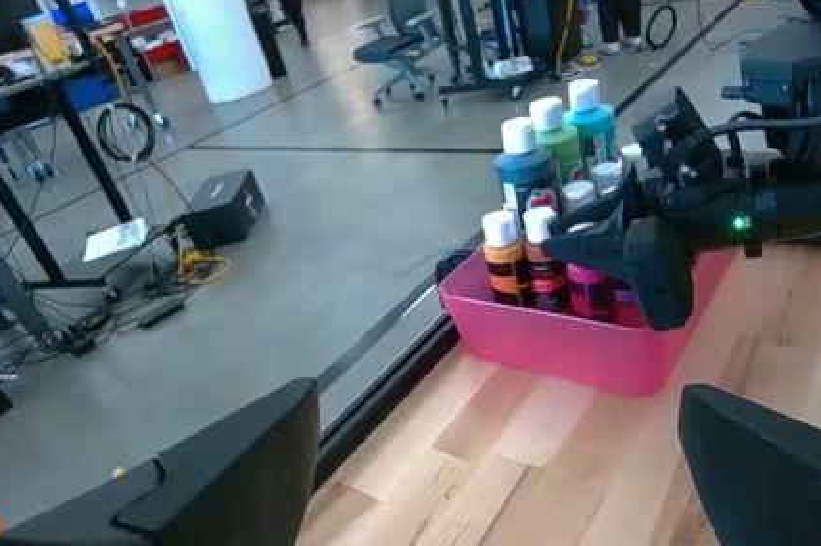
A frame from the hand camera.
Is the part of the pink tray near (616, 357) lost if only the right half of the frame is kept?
No
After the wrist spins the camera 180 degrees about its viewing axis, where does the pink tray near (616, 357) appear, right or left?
Left
